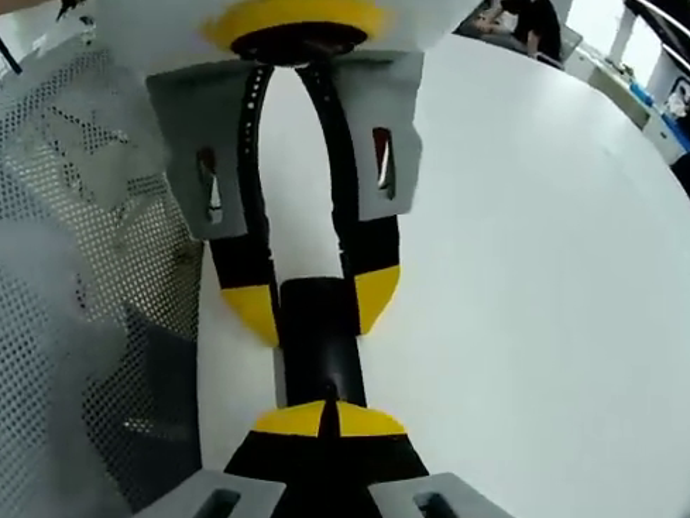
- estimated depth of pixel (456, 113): 12 inches
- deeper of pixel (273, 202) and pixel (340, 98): pixel (273, 202)
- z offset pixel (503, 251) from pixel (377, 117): 4 inches
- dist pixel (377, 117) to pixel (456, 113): 11 inches
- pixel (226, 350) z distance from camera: 6 inches
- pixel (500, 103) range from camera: 13 inches
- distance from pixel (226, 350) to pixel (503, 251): 8 inches
